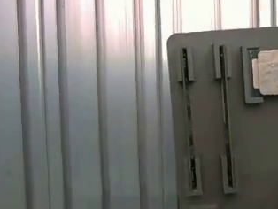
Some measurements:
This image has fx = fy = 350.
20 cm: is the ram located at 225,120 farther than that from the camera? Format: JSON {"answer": true}
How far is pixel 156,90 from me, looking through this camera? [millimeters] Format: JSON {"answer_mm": 362}
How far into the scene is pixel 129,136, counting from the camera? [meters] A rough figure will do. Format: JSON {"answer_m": 0.37}
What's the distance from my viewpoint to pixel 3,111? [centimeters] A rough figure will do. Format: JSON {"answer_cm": 38}
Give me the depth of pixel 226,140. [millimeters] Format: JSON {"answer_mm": 339}
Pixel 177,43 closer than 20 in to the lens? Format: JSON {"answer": true}
